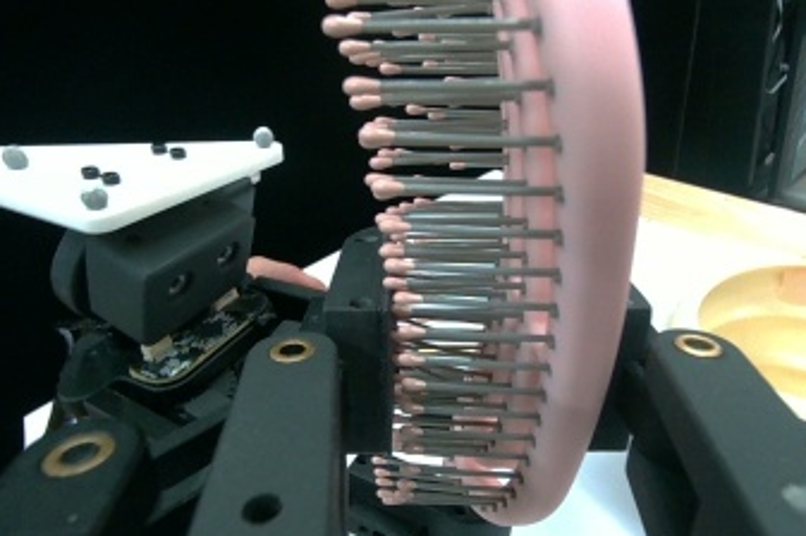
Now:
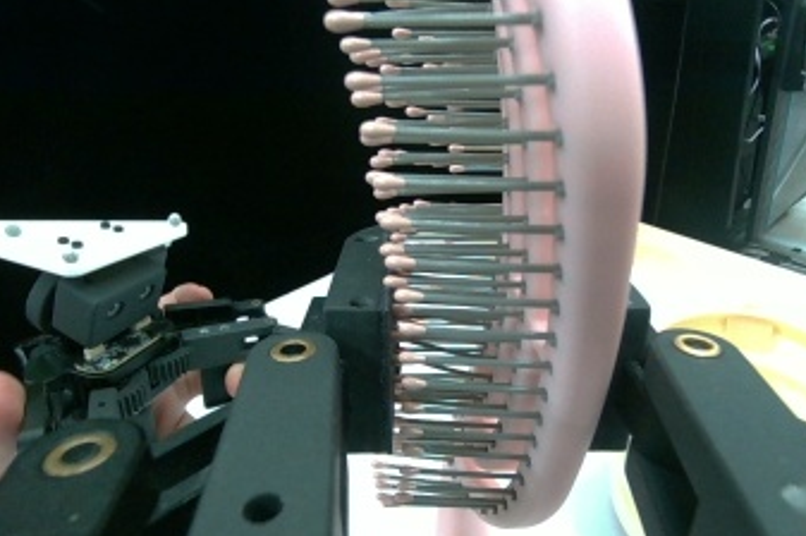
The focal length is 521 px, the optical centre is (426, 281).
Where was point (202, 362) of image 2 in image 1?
hidden
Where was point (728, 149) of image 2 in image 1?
[749, 102]
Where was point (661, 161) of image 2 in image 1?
[678, 118]
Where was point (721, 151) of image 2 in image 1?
[741, 105]
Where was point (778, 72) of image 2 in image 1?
[803, 15]
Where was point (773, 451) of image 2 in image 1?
on the gripper
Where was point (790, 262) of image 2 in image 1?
out of view
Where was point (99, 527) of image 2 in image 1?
on the gripper
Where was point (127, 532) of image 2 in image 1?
on the gripper
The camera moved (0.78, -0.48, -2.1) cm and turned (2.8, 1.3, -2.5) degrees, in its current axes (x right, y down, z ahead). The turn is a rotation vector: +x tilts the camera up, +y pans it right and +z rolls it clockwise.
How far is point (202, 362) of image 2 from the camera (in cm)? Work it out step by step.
Match in image 1: hidden, so can't triangulate
Depth by eye: about 24.9 cm
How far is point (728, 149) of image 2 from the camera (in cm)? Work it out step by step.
Match in image 1: (749, 102)
Lens distortion: small
With the camera's turn undone = (749, 102) rotated by (-2.8, -1.3, 2.5) degrees = (735, 146)
Parallax in x = 735 - 728 = 7 px, too small to triangulate
Depth by eye: about 136.4 cm
